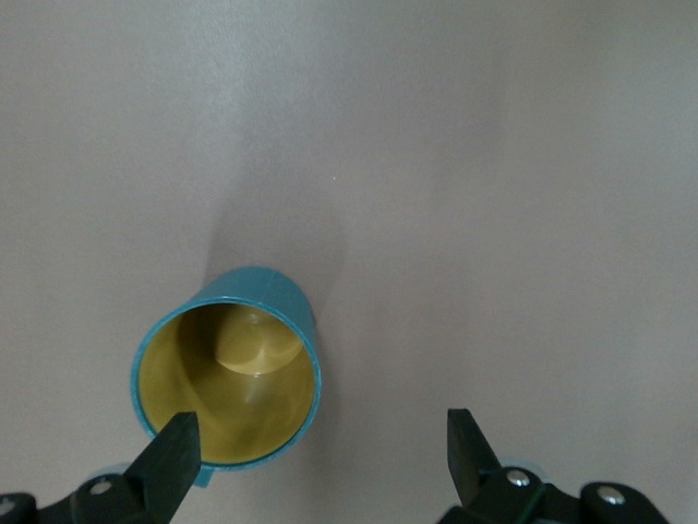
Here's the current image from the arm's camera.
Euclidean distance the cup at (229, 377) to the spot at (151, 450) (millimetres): 148
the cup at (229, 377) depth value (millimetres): 267
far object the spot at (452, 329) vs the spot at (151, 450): spot at (452, 329)
